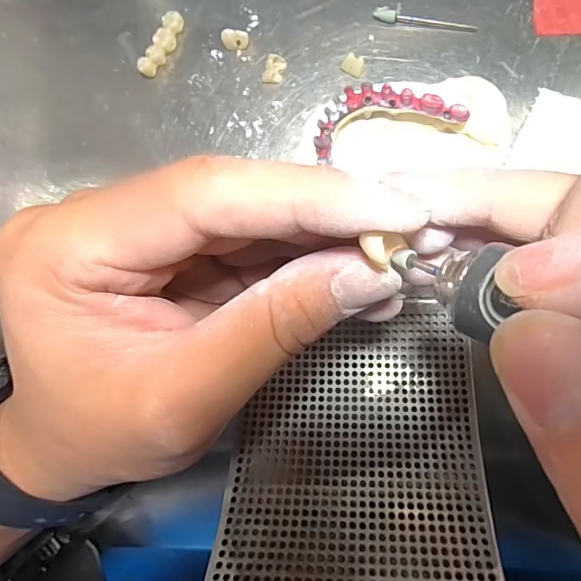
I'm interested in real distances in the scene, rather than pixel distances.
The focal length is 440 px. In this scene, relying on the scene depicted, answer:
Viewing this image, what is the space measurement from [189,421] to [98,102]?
0.179 meters

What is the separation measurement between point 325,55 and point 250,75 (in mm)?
36

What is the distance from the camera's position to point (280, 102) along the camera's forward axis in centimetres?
20.0

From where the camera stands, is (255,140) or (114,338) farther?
(255,140)

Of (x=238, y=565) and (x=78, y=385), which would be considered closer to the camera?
(x=78, y=385)

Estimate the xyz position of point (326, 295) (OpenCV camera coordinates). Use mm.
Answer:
(9, 1, 107)

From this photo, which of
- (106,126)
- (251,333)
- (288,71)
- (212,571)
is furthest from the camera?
(106,126)

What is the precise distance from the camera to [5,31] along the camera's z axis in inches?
8.83

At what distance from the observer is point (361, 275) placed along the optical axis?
104mm

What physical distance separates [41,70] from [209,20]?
88mm

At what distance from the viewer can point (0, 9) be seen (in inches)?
8.90

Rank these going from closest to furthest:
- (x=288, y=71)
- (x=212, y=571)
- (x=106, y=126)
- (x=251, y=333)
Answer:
(x=251, y=333) < (x=212, y=571) < (x=288, y=71) < (x=106, y=126)

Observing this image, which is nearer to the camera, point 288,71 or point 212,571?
point 212,571

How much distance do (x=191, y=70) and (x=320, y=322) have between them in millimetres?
160

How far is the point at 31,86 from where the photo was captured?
0.224 meters

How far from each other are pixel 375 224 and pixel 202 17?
178 mm

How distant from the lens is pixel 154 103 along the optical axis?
0.212 m

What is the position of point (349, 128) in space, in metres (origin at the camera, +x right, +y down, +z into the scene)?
(0.022, -0.060, 0.155)

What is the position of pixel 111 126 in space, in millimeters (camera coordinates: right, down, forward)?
(-86, -81, 217)

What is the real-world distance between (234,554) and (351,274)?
11.8 cm

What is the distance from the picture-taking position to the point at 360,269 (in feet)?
0.339

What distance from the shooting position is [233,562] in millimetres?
163

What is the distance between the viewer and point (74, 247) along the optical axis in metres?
0.099
